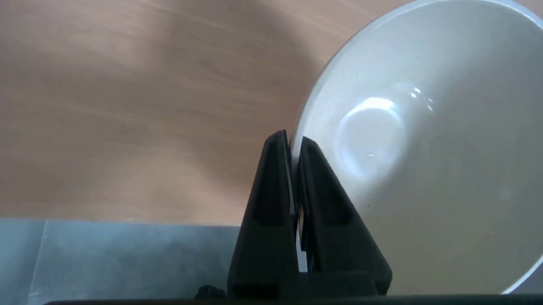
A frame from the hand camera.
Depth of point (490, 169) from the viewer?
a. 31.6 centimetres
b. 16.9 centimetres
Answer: b
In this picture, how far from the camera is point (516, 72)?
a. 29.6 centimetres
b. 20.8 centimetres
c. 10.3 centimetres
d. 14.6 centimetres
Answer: d
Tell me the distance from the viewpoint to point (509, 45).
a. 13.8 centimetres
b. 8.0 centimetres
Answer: a
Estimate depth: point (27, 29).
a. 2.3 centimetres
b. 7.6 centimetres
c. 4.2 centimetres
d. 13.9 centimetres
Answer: d
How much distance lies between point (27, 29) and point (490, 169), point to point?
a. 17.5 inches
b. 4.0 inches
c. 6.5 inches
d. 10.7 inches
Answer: d
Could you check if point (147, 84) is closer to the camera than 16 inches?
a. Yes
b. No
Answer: a
